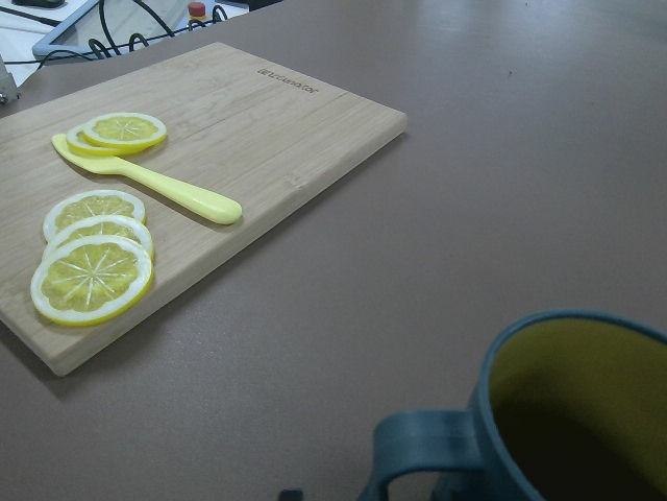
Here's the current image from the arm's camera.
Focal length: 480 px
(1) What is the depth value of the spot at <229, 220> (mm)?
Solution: 296 mm
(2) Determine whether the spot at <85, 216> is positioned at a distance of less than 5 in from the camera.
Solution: no
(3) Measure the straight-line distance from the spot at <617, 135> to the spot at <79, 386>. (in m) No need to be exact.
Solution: 0.48 m
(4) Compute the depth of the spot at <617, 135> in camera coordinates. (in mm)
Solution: 451 mm
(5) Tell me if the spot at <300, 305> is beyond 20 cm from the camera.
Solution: yes
